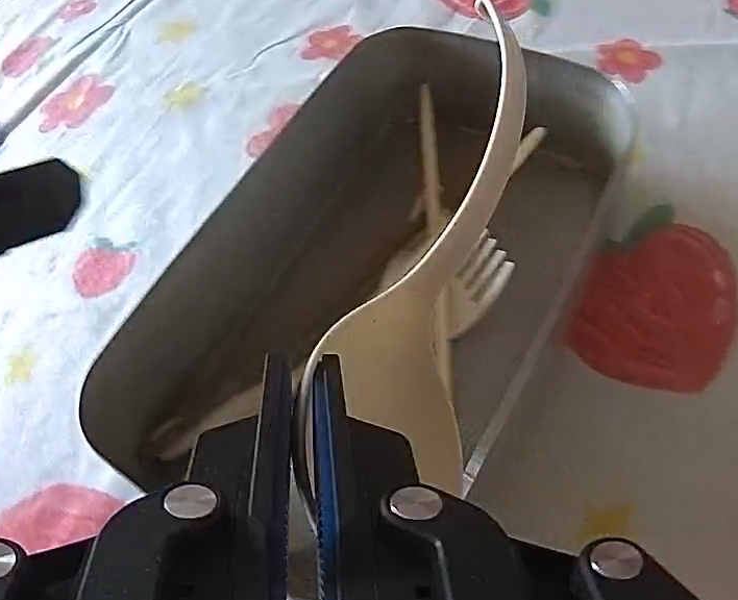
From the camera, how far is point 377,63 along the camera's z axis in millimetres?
262

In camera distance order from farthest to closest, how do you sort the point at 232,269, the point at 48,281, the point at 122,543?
1. the point at 48,281
2. the point at 232,269
3. the point at 122,543

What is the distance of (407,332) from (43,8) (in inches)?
19.41

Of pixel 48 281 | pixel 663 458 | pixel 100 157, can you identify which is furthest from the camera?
pixel 100 157

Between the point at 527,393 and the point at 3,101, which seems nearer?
the point at 527,393

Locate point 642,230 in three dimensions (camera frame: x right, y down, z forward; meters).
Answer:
(0.113, -0.026, 0.248)

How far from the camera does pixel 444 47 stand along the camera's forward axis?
0.256 metres

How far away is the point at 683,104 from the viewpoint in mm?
277

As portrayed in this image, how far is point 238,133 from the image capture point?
32.0 centimetres

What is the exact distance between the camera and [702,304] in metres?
0.226

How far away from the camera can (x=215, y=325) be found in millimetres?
241

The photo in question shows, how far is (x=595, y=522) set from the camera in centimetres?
19.5

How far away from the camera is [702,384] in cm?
21.0

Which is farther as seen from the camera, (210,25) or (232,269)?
(210,25)

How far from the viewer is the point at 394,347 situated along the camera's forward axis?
0.471 ft

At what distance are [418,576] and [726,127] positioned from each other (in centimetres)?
27.4

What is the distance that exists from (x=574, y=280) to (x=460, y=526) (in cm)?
12.7

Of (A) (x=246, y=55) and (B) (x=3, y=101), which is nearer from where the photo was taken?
(A) (x=246, y=55)

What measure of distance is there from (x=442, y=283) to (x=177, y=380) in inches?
4.92

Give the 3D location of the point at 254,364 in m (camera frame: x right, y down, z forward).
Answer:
(-0.044, 0.025, 0.246)

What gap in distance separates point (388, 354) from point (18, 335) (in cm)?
21.6

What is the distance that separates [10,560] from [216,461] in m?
0.036

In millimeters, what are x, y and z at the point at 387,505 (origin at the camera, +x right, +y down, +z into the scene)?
(3, 28, 85)
